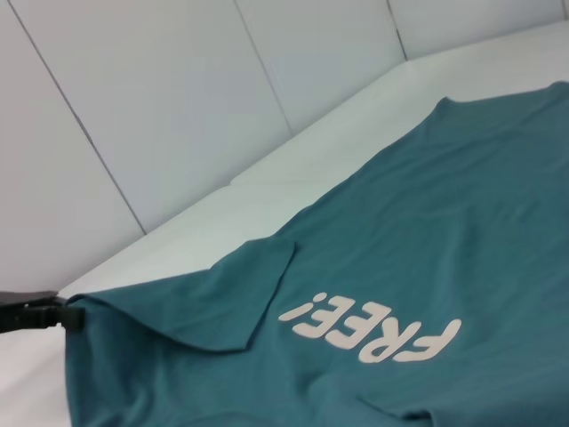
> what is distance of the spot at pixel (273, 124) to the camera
approx. 44.5 inches
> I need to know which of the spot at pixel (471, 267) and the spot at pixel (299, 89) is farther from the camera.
the spot at pixel (299, 89)
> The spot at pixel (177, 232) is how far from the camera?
approx. 35.1 inches
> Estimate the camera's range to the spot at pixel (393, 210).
approx. 24.0 inches
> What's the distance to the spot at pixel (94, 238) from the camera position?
approx. 36.7 inches
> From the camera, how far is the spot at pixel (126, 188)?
approx. 37.7 inches
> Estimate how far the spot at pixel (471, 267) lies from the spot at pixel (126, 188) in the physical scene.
approx. 26.8 inches
